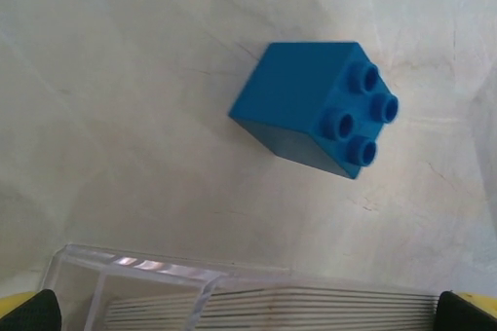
Horizontally, the blue brick at x=313, y=109 is offset from the gripper to the right.
The fingertips would draw even with the blue brick at x=313, y=109 after a forward move of 38 millimeters.
